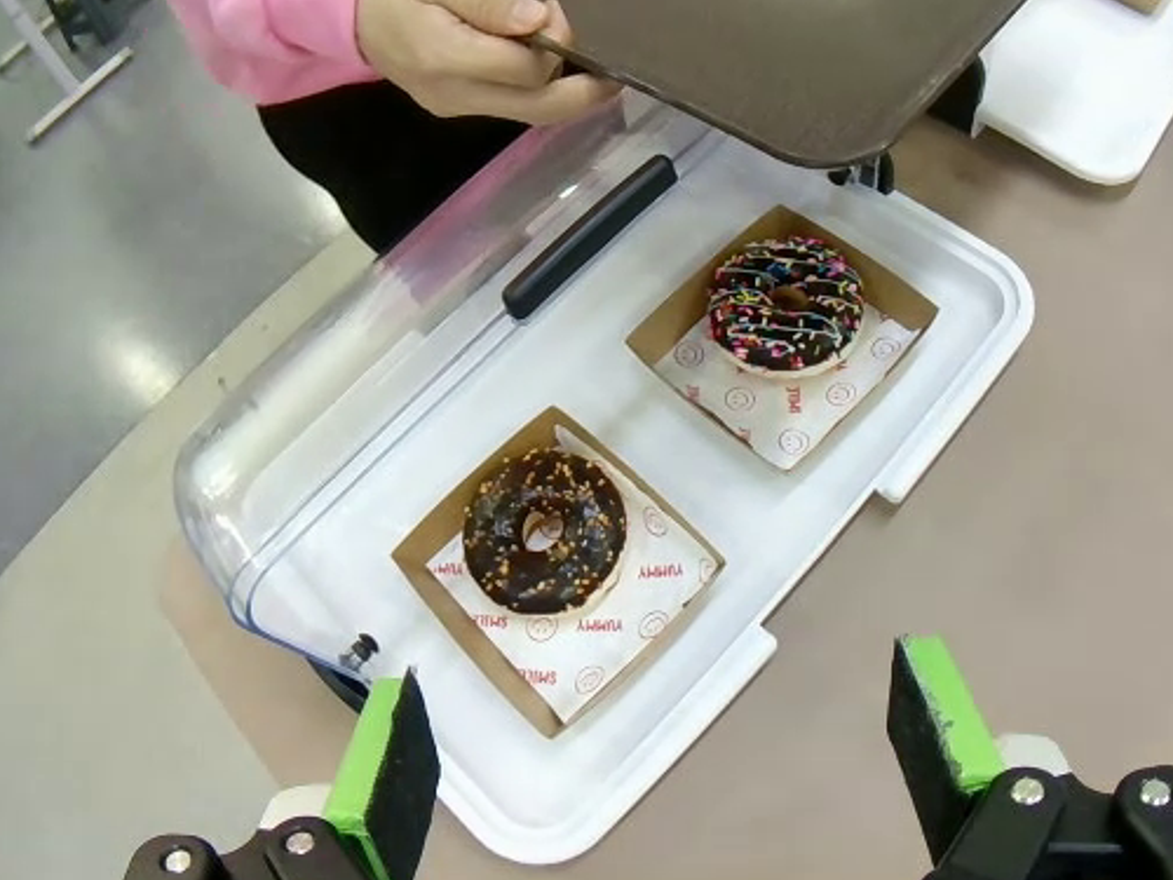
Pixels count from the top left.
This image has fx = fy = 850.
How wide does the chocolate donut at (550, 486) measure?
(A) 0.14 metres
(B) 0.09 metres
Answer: B
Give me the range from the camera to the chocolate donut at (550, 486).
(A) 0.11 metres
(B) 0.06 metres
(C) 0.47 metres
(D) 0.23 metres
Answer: C
